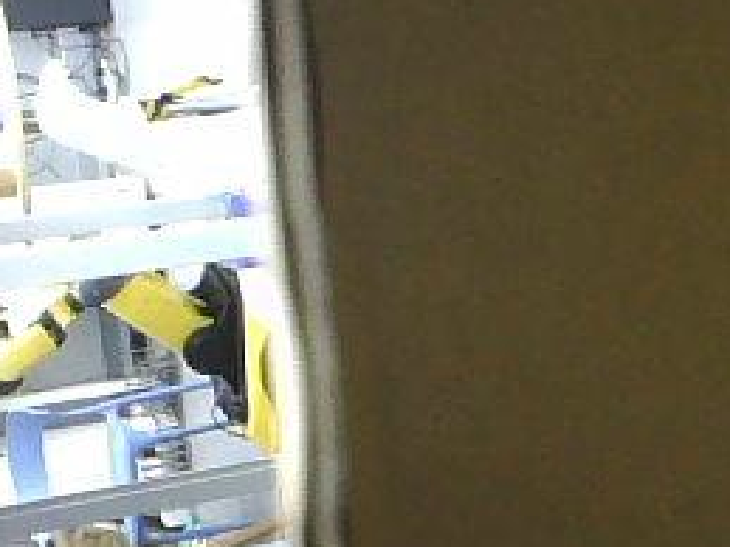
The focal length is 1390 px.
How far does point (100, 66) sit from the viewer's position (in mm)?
5932

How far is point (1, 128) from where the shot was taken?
3591mm

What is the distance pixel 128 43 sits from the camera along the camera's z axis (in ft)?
18.62

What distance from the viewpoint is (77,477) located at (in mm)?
4659

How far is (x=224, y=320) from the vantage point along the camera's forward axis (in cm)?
390.3

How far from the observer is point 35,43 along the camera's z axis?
19.424ft
